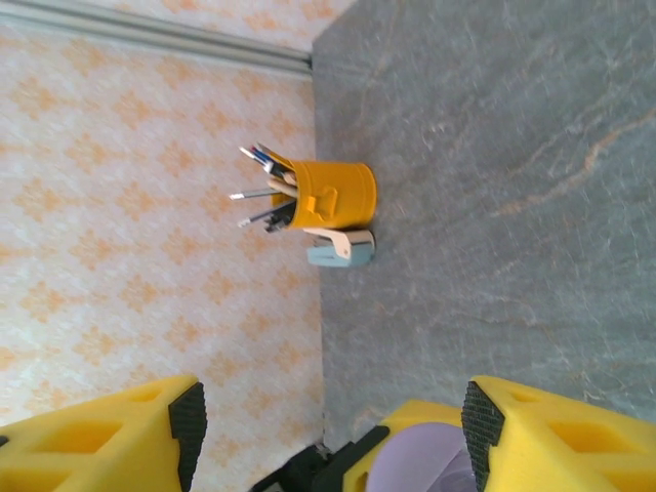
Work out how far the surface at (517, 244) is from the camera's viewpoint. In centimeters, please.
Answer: roughly 35.7cm
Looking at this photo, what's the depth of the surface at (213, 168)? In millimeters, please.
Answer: roughly 679mm
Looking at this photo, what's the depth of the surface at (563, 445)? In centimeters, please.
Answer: roughly 6.1cm
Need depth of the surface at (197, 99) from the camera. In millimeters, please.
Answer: roughly 665mm
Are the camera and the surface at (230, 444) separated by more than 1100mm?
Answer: no
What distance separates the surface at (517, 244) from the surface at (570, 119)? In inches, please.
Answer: roughly 4.3in
